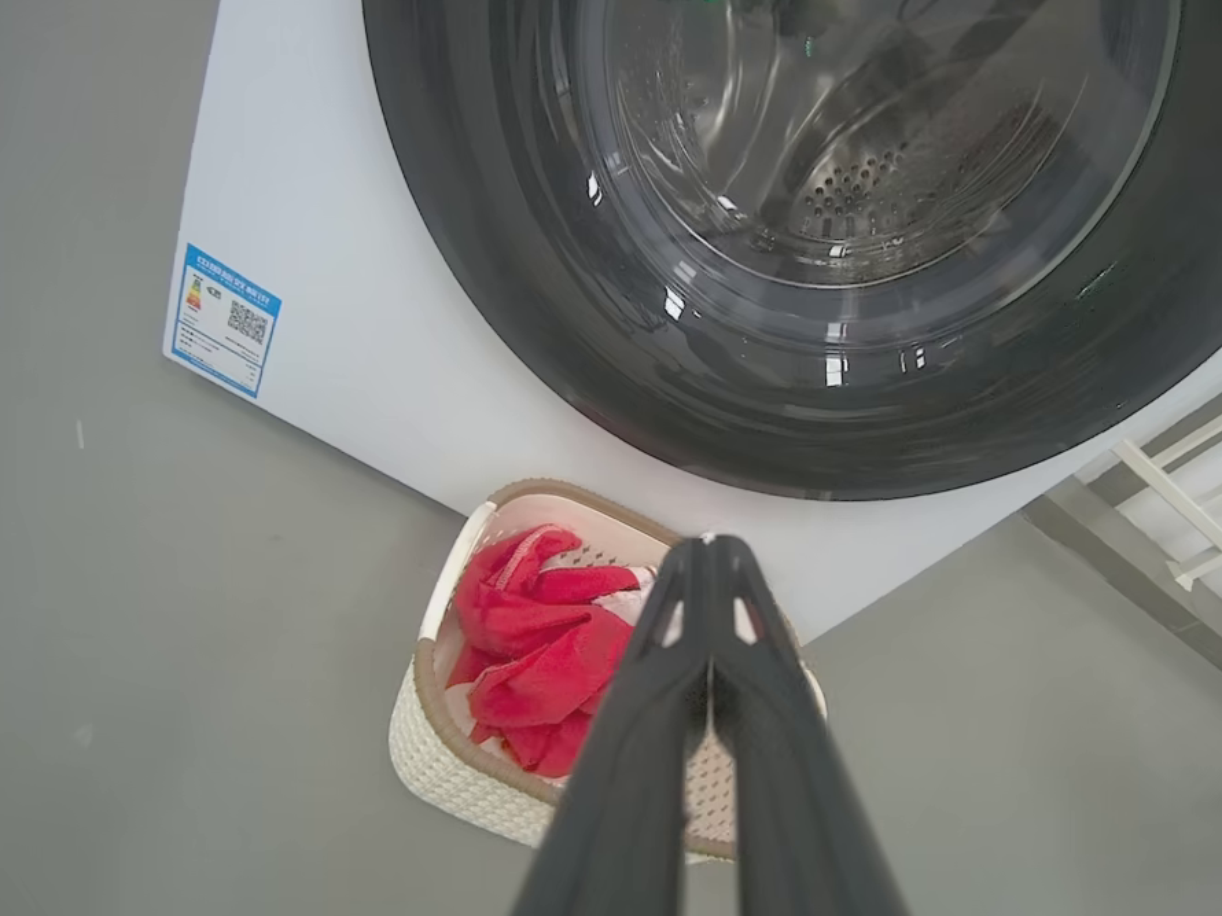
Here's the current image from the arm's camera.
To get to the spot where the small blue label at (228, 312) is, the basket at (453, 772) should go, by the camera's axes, 21.1 cm to the left, 30.6 cm up and 9.5 cm forward.
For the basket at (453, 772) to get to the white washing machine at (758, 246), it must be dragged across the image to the right.
